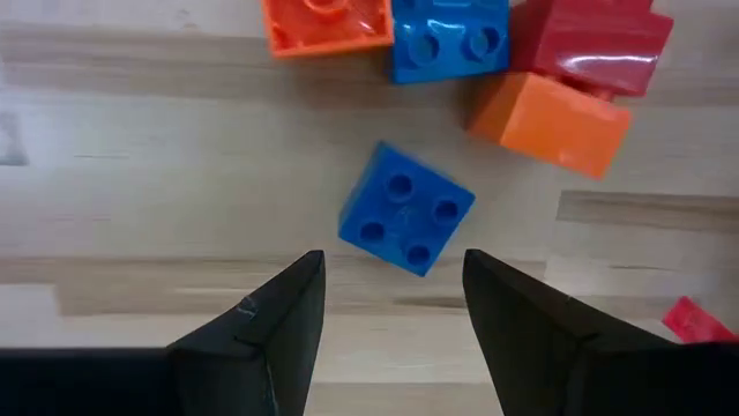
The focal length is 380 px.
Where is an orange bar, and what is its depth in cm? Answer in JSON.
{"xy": [543, 119], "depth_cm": 9.9}
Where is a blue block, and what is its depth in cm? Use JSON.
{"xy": [407, 207], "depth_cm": 11.6}
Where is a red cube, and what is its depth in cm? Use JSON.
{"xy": [586, 42], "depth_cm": 9.2}
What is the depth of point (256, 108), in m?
0.12
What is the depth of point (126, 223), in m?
0.13
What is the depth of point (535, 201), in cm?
13.8
